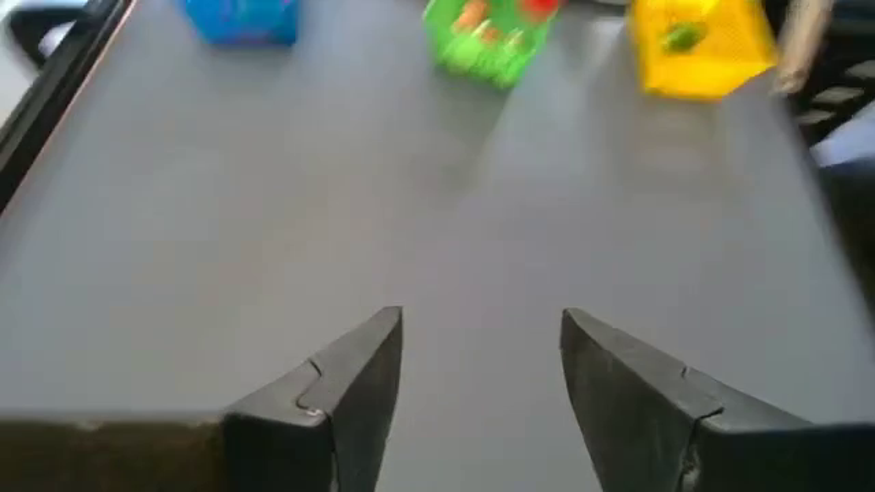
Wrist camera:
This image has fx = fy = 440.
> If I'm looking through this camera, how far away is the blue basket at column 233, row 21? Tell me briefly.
41.9 cm.
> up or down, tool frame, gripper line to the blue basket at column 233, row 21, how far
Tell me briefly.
You need 11.9 cm up.
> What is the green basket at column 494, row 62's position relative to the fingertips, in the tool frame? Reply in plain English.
3.9 cm right, 8.1 cm up and 36.5 cm forward in the gripper frame.
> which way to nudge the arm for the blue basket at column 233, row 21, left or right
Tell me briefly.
It's left for the blue basket at column 233, row 21.
